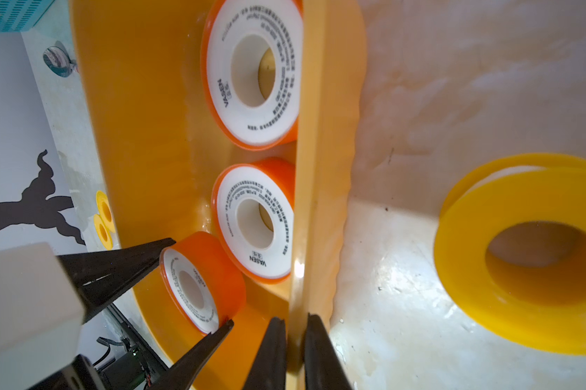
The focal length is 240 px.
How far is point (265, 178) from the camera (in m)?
0.13
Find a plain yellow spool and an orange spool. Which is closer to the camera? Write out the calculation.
Plain yellow spool: at (564, 306), depth ≈ 7.3 cm
Orange spool: at (203, 280), depth ≈ 15.2 cm
Comparison: 7.3 < 15.2
Answer: plain yellow spool
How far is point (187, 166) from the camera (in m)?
0.20
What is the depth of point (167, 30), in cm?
15.8
